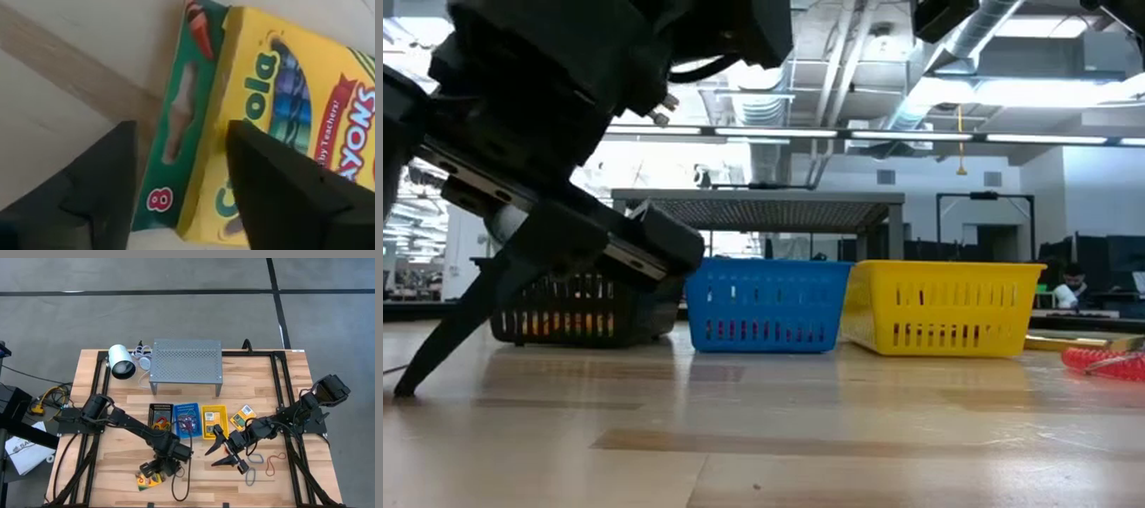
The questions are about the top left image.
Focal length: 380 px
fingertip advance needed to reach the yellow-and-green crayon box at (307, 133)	11 mm
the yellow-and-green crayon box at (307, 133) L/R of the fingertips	Right
